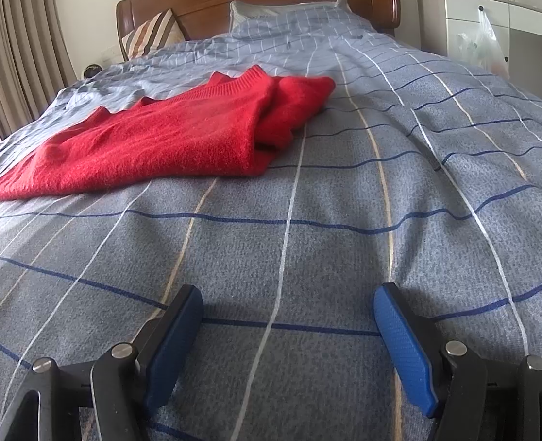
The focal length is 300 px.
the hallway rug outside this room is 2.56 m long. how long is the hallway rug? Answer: 2.56 m
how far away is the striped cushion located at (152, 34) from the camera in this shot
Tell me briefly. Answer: Roughly 144.7 centimeters from the viewpoint.
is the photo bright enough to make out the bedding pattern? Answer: yes, it's lit well enough that the lines on the bedding show clearly.
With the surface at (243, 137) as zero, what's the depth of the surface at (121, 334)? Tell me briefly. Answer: Looks like -7.9 centimeters.
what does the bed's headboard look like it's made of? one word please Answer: wood
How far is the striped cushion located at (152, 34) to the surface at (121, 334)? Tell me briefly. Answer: Just about 189.8 centimeters.
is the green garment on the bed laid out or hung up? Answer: it's laid on the bed, but it's red rather than green.
